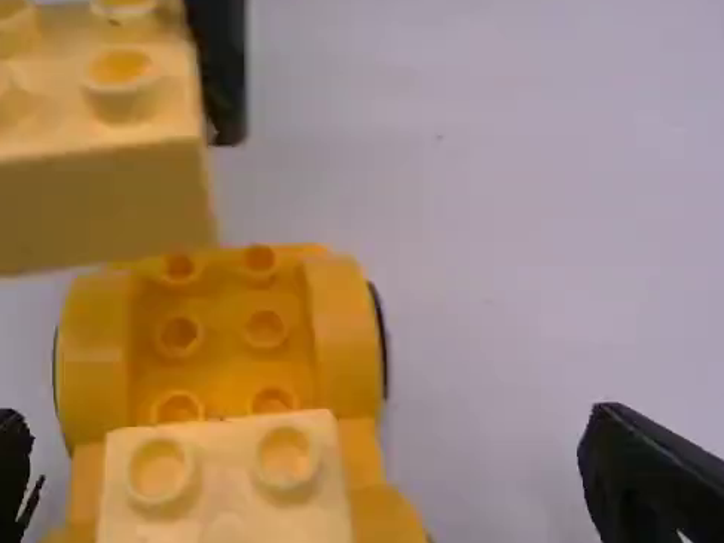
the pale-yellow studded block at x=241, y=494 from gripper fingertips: 2 centimeters
